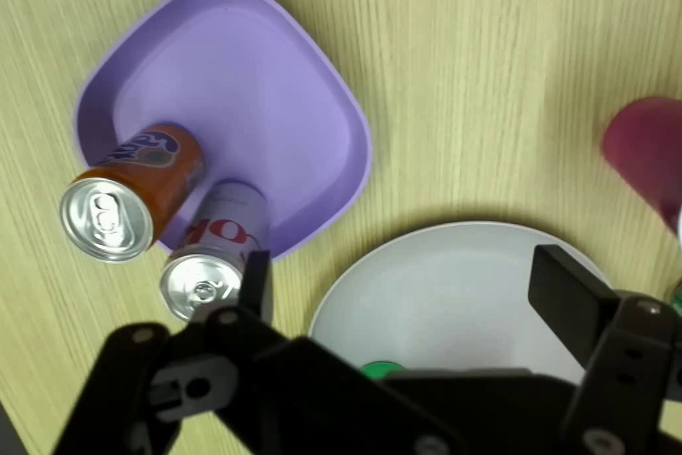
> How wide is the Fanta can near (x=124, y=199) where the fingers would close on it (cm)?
6 cm
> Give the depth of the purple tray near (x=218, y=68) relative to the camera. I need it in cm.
34 cm
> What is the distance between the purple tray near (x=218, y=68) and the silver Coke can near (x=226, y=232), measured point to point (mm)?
117 mm
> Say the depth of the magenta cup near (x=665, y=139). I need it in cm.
28 cm
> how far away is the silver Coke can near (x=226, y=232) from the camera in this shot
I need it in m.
0.31 m
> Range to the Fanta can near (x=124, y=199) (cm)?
26 cm
